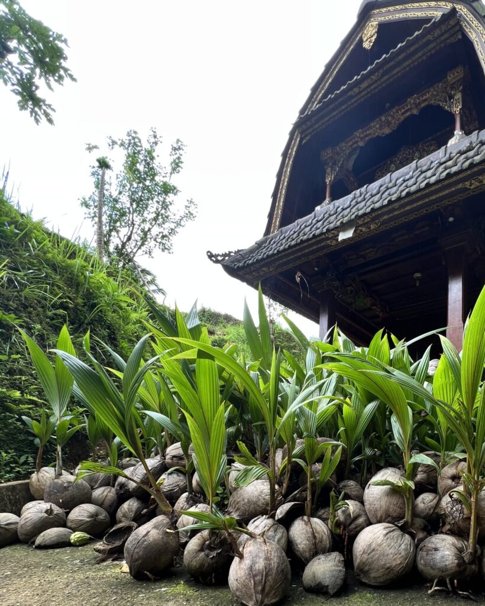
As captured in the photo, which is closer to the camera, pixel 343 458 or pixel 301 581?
pixel 301 581

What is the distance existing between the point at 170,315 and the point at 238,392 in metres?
4.38

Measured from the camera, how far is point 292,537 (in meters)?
0.98

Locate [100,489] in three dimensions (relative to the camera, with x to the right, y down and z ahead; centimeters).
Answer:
(-62, 82, 154)

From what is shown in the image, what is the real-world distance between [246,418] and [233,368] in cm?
53

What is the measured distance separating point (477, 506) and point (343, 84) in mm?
4779

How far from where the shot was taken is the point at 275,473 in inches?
43.6

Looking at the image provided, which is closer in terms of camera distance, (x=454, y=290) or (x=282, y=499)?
(x=282, y=499)

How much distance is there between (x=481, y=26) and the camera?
2771 millimetres

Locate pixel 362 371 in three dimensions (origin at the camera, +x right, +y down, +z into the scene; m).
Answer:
(0.33, 0.19, 0.97)

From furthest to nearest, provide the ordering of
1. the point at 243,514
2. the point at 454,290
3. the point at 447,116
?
1. the point at 447,116
2. the point at 454,290
3. the point at 243,514

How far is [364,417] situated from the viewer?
1.14 m

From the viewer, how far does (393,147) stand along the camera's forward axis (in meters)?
4.40

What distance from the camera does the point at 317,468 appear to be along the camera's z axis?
1176mm

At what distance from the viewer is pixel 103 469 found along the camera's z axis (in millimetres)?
1079

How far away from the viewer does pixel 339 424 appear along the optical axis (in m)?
1.23

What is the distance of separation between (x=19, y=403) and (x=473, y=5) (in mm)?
4496

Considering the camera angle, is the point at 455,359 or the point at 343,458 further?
the point at 343,458

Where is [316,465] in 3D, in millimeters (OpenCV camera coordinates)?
(253, 553, 1194)

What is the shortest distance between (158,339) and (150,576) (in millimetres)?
728

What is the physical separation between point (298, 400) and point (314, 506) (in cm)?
37

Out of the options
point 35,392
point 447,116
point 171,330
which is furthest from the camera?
point 447,116

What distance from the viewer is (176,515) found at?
1.11 meters
